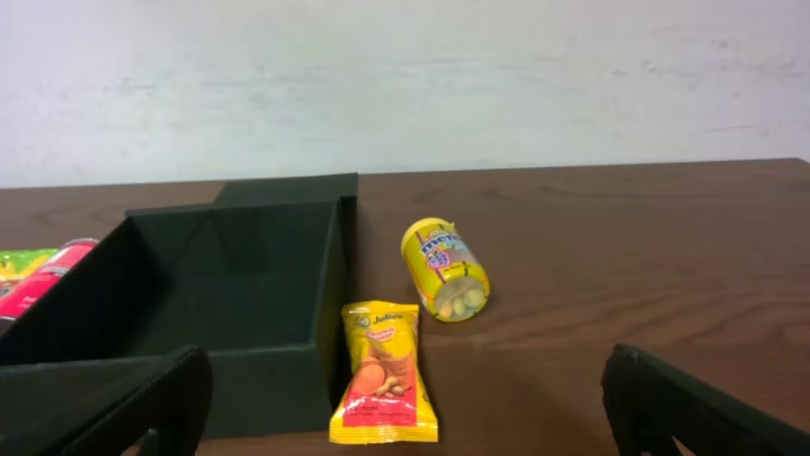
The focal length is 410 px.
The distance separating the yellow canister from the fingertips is 22 cm.
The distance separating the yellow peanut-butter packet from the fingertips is 17 cm.
